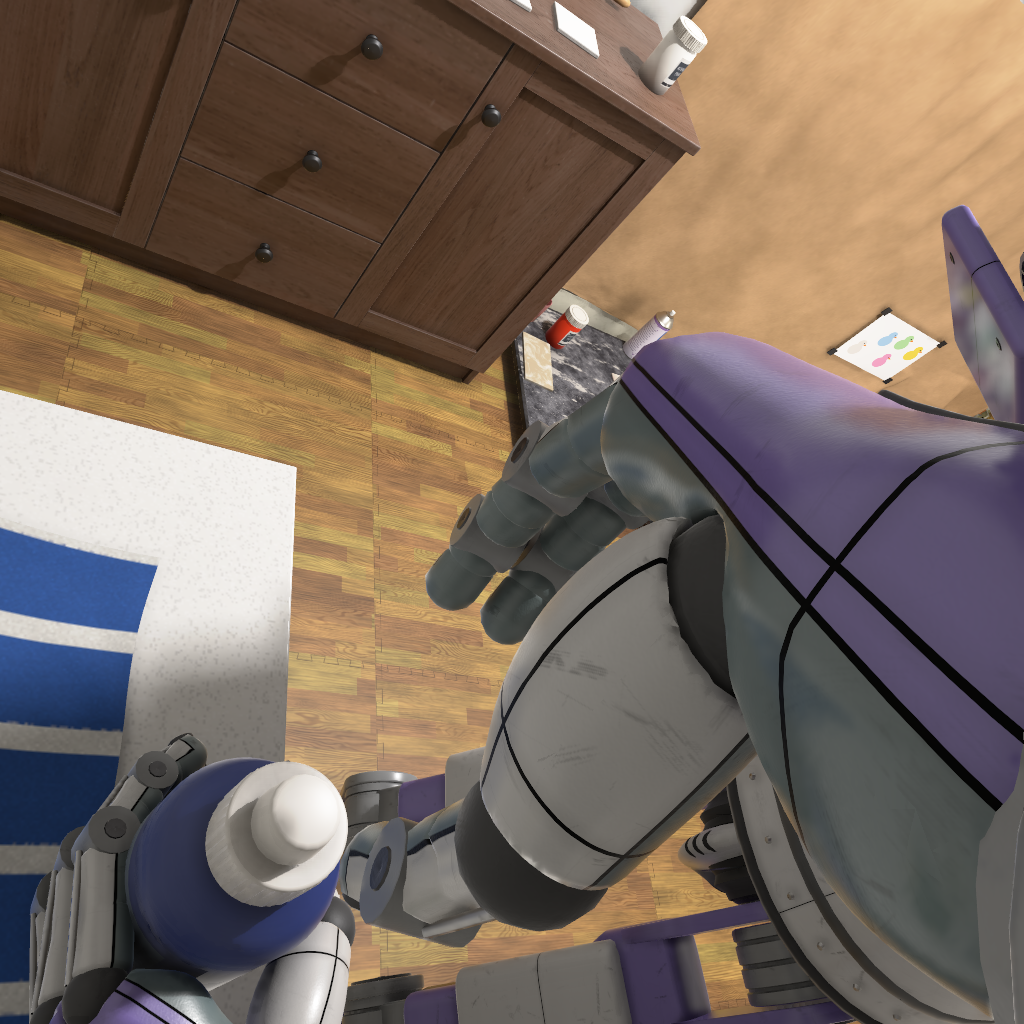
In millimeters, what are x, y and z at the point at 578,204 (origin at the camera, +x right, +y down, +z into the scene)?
(131, -606, 1629)

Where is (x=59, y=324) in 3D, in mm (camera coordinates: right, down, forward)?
(-822, -341, 1502)

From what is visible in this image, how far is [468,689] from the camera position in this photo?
1628 mm

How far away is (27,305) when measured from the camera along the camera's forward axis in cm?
148.4

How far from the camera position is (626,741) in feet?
0.297

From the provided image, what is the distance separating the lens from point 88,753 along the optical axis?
0.367 meters

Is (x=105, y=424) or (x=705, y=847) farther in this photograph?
(x=705, y=847)

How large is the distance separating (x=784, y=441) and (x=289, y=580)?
0.414 metres

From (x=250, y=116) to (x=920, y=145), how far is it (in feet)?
5.320

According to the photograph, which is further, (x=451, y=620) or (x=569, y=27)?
(x=451, y=620)

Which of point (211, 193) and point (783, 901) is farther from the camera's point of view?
point (211, 193)

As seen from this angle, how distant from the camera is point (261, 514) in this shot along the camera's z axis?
0.479 meters

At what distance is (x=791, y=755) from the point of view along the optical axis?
72mm

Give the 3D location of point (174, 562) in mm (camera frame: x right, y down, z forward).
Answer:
(-177, 27, 434)

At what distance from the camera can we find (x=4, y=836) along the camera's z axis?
1.098 feet

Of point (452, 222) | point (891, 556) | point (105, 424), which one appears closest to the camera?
point (891, 556)

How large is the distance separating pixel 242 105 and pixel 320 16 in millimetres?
207

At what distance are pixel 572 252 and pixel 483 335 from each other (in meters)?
0.303

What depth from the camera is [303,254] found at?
65.18 inches

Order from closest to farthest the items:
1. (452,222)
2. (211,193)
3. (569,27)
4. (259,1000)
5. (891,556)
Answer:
(891,556)
(259,1000)
(569,27)
(211,193)
(452,222)

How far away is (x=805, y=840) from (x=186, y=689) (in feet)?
1.262

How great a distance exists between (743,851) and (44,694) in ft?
1.418

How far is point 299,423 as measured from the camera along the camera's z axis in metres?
1.709
